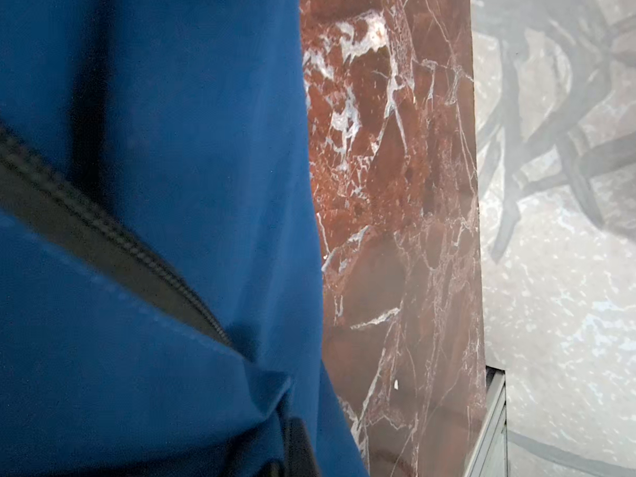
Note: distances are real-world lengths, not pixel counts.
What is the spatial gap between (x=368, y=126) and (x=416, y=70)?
72mm

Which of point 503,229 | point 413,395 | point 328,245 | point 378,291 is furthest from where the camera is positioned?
point 503,229

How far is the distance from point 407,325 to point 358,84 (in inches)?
5.85

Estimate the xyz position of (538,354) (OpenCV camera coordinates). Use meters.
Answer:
(0.266, 0.132, 0.464)

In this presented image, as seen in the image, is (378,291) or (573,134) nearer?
(378,291)

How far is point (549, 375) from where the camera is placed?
0.466 m

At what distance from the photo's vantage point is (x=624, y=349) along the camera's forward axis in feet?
1.353

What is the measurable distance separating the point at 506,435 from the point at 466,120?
1.406 ft

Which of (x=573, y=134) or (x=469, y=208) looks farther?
(x=573, y=134)

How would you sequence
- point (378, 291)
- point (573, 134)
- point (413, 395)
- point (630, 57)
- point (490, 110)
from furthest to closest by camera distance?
point (490, 110), point (573, 134), point (630, 57), point (413, 395), point (378, 291)

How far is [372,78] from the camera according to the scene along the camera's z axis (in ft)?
0.638

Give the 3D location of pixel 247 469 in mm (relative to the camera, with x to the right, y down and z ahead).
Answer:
(-15, 45, 73)

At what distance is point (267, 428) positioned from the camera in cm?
8.6

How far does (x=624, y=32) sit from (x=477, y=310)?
260 millimetres

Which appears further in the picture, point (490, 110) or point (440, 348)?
point (490, 110)

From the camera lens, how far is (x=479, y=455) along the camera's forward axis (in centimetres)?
41.4

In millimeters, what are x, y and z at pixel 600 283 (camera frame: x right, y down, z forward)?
(292, 44, 403)

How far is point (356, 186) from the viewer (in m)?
0.188

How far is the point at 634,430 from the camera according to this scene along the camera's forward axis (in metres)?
0.433

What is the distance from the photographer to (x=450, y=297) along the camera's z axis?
31.6 cm

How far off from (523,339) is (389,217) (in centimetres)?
35.1

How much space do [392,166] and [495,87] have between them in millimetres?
251

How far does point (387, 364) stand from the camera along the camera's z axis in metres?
0.226
